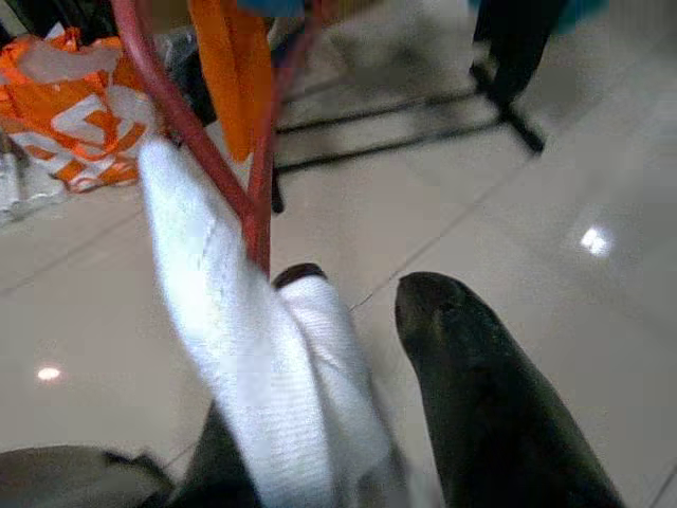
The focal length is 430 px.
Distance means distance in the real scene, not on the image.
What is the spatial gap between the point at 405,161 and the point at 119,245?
0.685 metres

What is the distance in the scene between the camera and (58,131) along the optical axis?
0.913 m

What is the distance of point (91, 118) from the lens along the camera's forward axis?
902 mm

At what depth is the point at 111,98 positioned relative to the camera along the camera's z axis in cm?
88.3

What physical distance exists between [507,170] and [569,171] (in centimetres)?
13.8

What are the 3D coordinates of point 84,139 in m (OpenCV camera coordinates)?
(-0.558, -0.240, 0.943)

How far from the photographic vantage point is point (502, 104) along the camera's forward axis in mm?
1075

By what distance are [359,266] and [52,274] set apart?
66.1 centimetres

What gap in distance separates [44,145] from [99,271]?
0.315 m

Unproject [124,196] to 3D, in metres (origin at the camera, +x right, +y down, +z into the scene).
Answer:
(-0.517, -0.126, 1.039)

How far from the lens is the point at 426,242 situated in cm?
89.5

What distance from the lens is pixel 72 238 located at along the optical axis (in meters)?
0.973

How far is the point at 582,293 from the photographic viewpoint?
833 millimetres

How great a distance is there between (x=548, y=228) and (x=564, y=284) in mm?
126

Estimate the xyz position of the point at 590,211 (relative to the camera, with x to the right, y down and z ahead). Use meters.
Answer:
(0.540, -0.079, 0.911)

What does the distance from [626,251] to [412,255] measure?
43.4 centimetres

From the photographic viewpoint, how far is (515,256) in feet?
2.849

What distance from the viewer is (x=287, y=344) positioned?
6.8 cm
